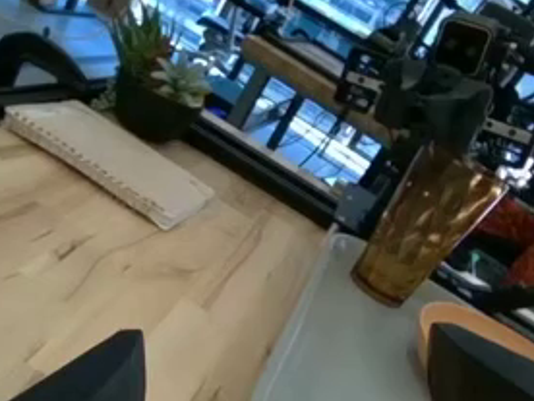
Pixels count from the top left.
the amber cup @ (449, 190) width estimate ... 74 millimeters.
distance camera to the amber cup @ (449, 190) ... 587 millimeters.
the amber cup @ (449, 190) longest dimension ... 165 millimeters.
